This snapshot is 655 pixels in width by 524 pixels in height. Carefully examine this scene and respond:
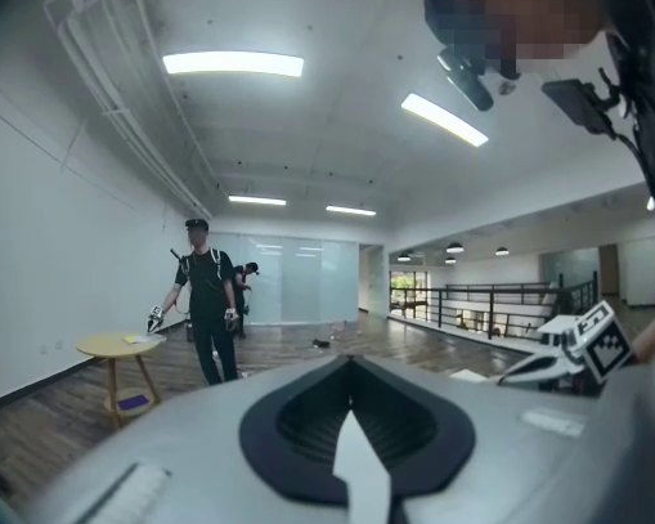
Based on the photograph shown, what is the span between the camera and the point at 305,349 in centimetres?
292.3

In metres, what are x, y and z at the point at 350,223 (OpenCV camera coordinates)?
(0.635, -1.081, 5.352)

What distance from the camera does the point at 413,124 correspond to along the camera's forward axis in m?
2.507

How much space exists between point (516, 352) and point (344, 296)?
3886mm

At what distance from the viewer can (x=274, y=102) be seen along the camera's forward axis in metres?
2.293

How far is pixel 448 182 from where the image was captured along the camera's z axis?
3452mm

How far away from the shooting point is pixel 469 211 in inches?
117.92

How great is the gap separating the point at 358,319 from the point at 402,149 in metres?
4.243

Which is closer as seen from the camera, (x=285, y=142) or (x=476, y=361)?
(x=476, y=361)

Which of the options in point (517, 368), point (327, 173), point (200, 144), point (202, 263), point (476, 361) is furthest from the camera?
point (327, 173)

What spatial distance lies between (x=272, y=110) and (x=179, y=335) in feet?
13.031

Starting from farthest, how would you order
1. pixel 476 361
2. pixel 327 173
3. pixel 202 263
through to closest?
pixel 327 173 → pixel 476 361 → pixel 202 263

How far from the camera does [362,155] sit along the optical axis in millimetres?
3456

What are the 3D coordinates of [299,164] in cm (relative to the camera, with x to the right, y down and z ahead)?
(-60.9, -202.1, 382.6)

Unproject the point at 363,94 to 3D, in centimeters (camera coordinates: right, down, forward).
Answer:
(42.7, -223.5, 212.1)

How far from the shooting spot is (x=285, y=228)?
4.885m

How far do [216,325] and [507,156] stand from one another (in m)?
4.438

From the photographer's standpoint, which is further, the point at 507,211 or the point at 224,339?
the point at 507,211

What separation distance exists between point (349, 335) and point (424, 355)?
1629mm

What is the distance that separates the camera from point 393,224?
544.8cm

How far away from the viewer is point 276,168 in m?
3.940

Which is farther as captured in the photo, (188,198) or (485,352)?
(188,198)

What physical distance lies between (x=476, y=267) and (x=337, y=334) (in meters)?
3.654
